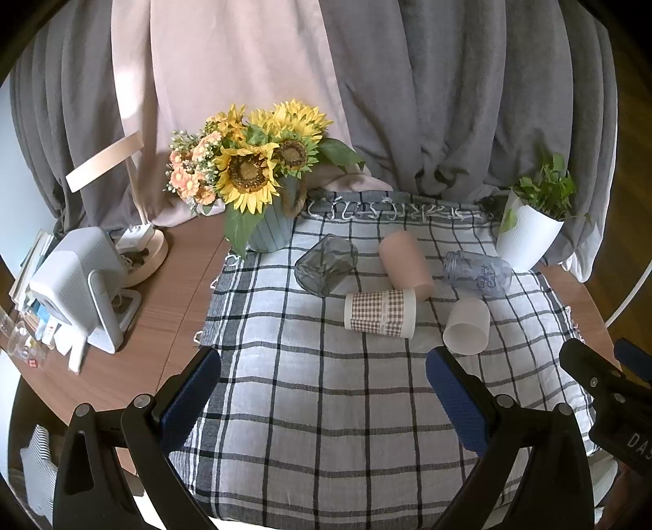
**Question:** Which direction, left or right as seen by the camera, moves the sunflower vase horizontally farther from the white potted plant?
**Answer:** left

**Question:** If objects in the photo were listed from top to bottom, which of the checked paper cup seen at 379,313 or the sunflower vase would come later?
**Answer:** the checked paper cup

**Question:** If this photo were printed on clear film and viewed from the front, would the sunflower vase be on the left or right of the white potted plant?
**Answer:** left

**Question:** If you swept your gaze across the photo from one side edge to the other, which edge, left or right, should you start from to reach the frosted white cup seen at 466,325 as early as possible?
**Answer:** right

